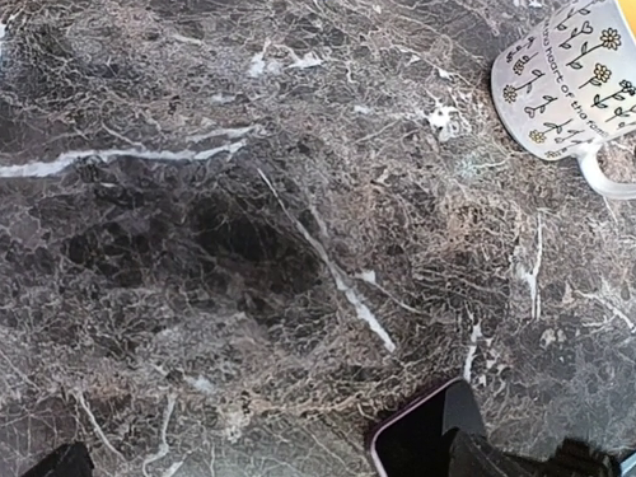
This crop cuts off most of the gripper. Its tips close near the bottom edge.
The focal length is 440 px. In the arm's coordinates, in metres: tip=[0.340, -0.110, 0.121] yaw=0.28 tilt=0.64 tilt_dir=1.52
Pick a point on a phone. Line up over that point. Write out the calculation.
Phone: pixel (412, 442)
Where the gripper would land: (216, 395)
Offset right in the picture ≈ 0.103 m
Offset up in the picture ≈ -0.034 m
Picture right, in the arm's axes = (cos(yaw), sin(yaw)) = (cos(0.28), sin(0.28)) = (0.961, 0.276)
Picture up, in the arm's axes = (-sin(yaw), cos(yaw)) = (-0.276, 0.961)
Move = offset right × picture right + offset up × picture up = 0.103 × (0.961, 0.276) + (-0.034) × (-0.276, 0.961) = (0.108, -0.004) m
New position = tip + move = (0.340, -0.110) + (0.108, -0.004) = (0.448, -0.114) m
Distance to move = √(0.108² + (-0.004)²) = 0.108 m
Lined up before the move (within 0.02 m)? 0.108 ≥ 0.02, so no
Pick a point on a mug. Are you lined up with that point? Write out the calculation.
Mug: pixel (590, 78)
Where the gripper would land: (216, 395)
Offset right in the picture ≈ 0.185 m
Offset up in the picture ≈ 0.150 m
Picture right, in the arm's axes = (cos(yaw), sin(yaw)) = (cos(0.28), sin(0.28)) = (0.961, 0.276)
Picture up, in the arm's axes = (-sin(yaw), cos(yaw)) = (-0.276, 0.961)
Move = offset right × picture right + offset up × picture up = 0.185 × (0.961, 0.276) + 0.150 × (-0.276, 0.961) = (0.136, 0.195) m
New position = tip + move = (0.340, -0.110) + (0.136, 0.195) = (0.476, 0.085) m
Distance to move = √(0.136² + 0.195²) = 0.238 m
Lined up (within 0.02 m)? 0.238 ≥ 0.02, so no
